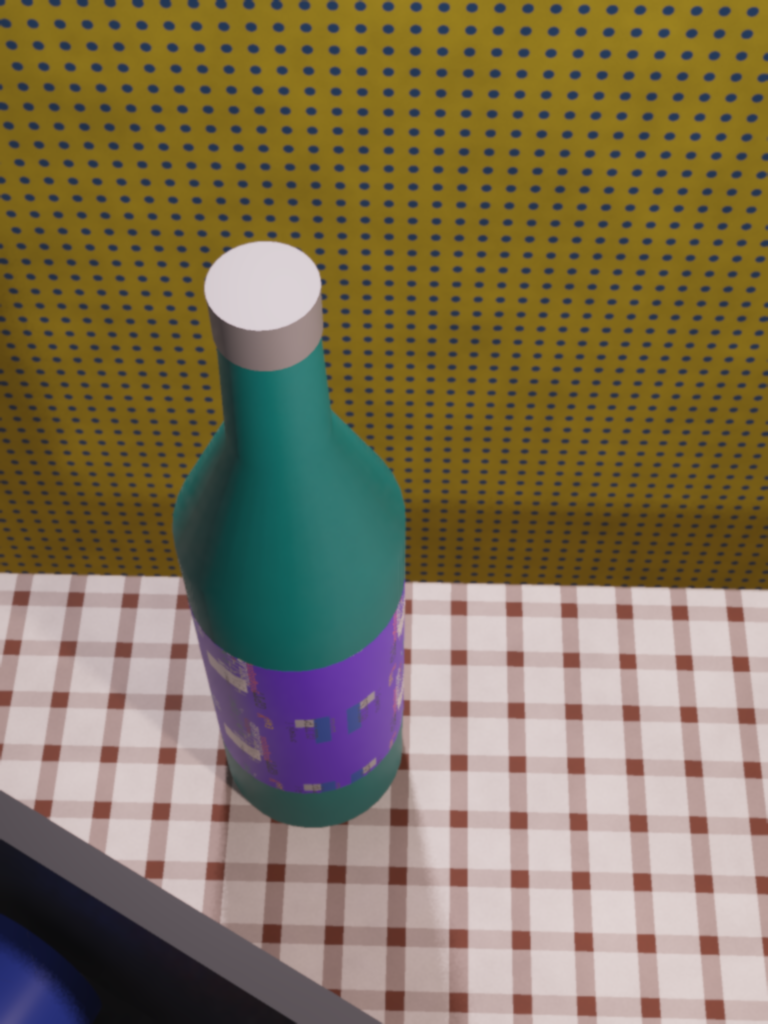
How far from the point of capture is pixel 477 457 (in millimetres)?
1104

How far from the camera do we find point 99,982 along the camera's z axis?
1.888ft

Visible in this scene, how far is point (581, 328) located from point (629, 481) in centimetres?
19.1

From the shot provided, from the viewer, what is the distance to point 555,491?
3.742 ft

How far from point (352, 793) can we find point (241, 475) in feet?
0.679

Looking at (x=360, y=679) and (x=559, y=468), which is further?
(x=559, y=468)

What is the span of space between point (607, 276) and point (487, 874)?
44.8 cm

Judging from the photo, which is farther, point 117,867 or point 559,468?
point 559,468

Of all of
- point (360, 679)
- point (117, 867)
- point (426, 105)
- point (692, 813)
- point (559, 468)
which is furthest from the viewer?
point (559, 468)

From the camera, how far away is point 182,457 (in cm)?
111.5

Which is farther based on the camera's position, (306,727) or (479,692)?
(479,692)

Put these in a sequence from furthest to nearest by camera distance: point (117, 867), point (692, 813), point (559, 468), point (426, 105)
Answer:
point (559, 468)
point (426, 105)
point (692, 813)
point (117, 867)

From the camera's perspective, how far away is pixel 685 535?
3.906 ft

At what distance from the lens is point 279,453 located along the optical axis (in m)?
0.422

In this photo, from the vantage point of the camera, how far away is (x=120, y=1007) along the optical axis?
57.7 cm

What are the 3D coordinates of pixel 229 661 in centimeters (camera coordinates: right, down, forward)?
(-5.2, 5.1, 50.0)

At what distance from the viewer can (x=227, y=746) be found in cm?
59.2

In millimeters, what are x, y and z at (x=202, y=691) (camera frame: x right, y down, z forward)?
(-80, 79, 652)

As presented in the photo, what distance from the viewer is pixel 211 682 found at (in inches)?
21.36

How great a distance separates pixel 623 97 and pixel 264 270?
0.477 meters

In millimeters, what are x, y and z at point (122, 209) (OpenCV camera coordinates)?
(-158, -182, 889)

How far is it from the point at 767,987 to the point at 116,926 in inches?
10.83

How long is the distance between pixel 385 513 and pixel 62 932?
0.197m
